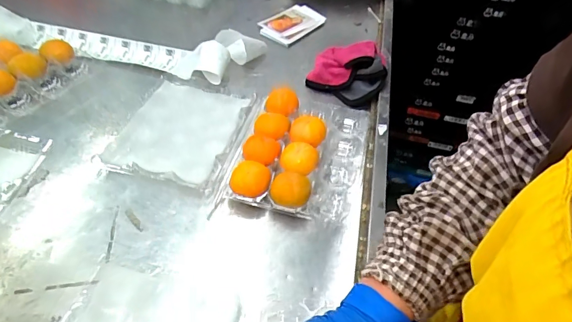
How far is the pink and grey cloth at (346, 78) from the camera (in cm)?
68.6
